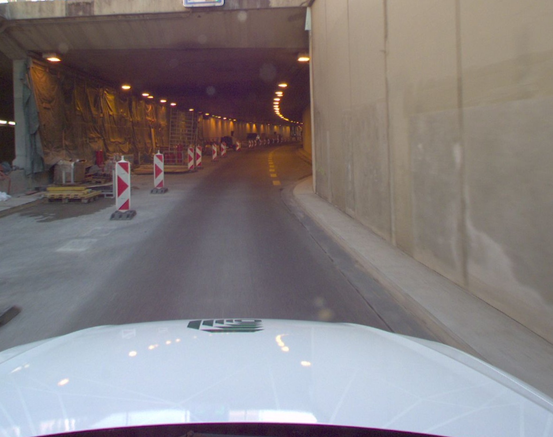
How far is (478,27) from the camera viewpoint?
3986 mm

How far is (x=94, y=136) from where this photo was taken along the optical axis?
64.2 feet

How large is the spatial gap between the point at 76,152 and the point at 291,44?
31.8 ft

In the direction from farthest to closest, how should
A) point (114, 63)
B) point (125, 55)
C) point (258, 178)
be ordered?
point (258, 178) > point (114, 63) > point (125, 55)

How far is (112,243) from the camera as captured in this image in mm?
7012

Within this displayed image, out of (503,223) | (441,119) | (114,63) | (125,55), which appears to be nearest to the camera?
(503,223)

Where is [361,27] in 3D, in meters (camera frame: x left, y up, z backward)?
(-1.36, 3.07, -7.25)

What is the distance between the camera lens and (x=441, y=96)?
188 inches

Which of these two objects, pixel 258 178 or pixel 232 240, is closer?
pixel 232 240

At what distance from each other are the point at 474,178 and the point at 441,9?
1.71 m

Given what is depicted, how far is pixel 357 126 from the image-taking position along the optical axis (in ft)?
25.9

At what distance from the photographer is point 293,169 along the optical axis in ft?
76.1

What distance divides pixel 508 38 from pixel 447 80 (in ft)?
3.32

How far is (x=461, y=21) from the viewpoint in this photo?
4218 millimetres

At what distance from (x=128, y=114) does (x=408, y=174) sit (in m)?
22.5

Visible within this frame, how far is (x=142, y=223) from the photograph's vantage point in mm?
8782

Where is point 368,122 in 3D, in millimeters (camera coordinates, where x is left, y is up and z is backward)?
(-1405, 1502, -7222)

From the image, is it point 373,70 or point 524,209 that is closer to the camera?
point 524,209

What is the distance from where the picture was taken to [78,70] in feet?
56.8

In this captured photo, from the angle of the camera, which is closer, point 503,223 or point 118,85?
point 503,223

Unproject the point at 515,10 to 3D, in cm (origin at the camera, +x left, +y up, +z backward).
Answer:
(-178, 156, -347)

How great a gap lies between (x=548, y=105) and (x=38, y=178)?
46.8ft

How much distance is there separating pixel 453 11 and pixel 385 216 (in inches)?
124
